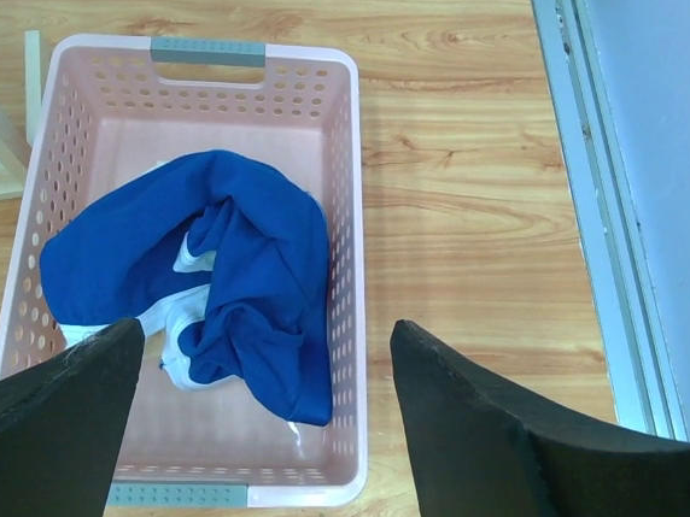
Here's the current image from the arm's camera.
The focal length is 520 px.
<question>Please verify whether the lens is less than 10 inches from the spot at <337, 193>. (yes/no)</question>
<answer>no</answer>
<question>Could you tell me how far apart the pink plastic basket near <251, 53> and the spot at <161, 491> really are in inches? No need to be exact.</question>
<answer>Roughly 11 inches in a straight line.</answer>
<question>distance camera the pink plastic basket near <251, 53>
(in inches) No need to be exact.</question>
<answer>The depth is 14 inches.</answer>
<question>What's the z-distance of the spot at <527, 70> from the camera in inches? No need to be exact.</question>
<answer>The depth is 20 inches.</answer>
<question>Estimate depth: the spot at <181, 183>. (in inches) No need to be exact.</question>
<answer>About 11 inches from the camera.</answer>
